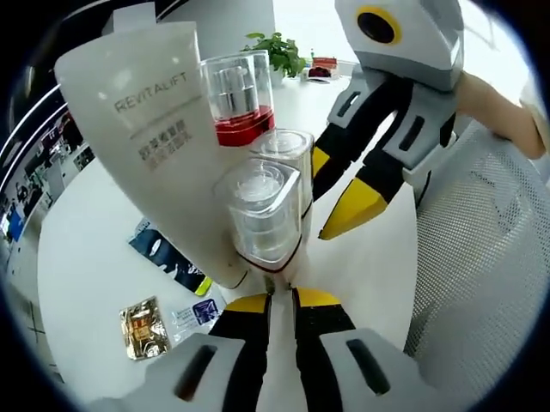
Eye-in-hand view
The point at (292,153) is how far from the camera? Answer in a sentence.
The distance from the camera to the point at (292,153) is 0.075 m.
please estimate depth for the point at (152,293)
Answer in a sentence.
The point at (152,293) appears at a camera distance of 0.142 m.
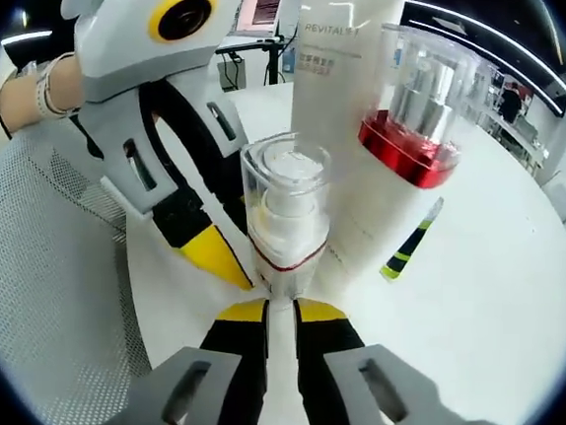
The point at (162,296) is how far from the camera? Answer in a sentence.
The distance from the camera to the point at (162,296) is 0.142 m.
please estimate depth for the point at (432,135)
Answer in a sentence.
The point at (432,135) appears at a camera distance of 0.053 m.
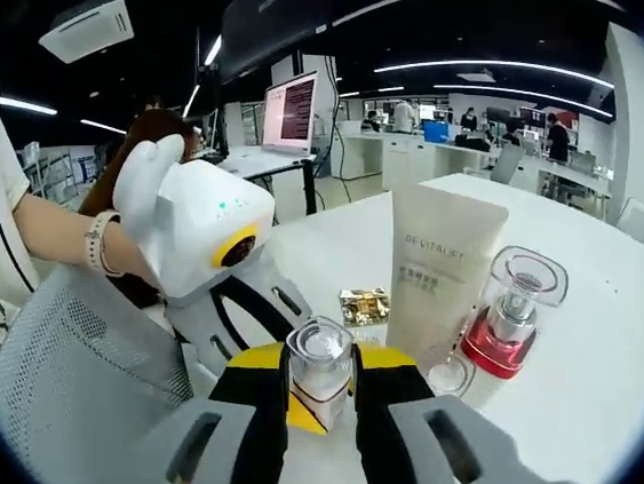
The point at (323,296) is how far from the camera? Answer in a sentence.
The distance from the camera to the point at (323,296) is 0.326 m.
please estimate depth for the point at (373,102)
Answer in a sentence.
The point at (373,102) appears at a camera distance of 4.682 m.
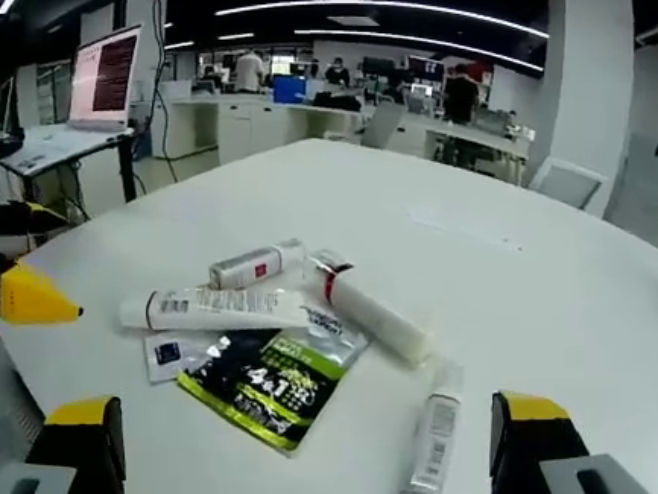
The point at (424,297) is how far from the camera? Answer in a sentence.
The distance from the camera to the point at (424,297) is 0.376 m.
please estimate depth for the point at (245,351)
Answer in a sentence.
The point at (245,351) appears at a camera distance of 0.269 m.
